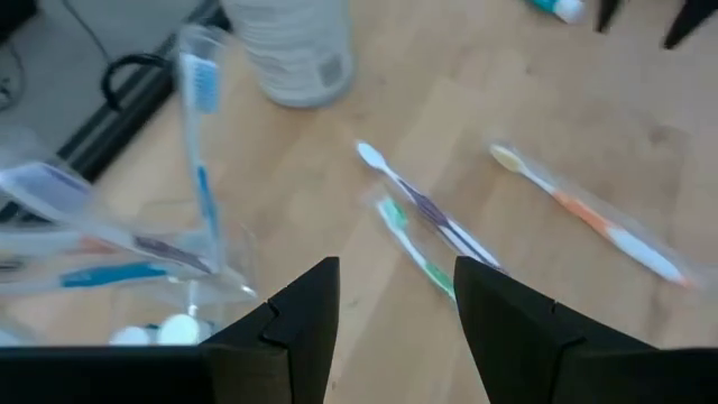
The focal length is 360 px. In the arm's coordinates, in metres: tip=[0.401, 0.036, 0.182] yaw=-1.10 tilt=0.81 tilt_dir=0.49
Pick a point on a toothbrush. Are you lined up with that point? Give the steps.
Toothbrush: pixel (646, 253)
Going straight down, the gripper lands at: (384, 339)
Gap right in the picture ≈ 0.207 m
Gap up in the picture ≈ 0.059 m
Picture right, in the arm's axes = (cos(yaw), sin(yaw)) = (cos(-1.10), sin(-1.10)) = (0.454, -0.891)
Picture up, in the arm's axes = (-sin(yaw), cos(yaw)) = (0.891, 0.454)
Move = gap right * picture right + gap up * picture up = 0.207 * (0.454, -0.891) + 0.059 * (0.891, 0.454) = (0.147, -0.158) m
Goal = tip + move = (0.401, 0.036) + (0.147, -0.158) = (0.548, -0.122) m
Distance to move = sqrt(0.147^2 + (-0.158)^2) = 0.216 m
Lined up (within 0.02 m)? 0.216 >= 0.02, so no
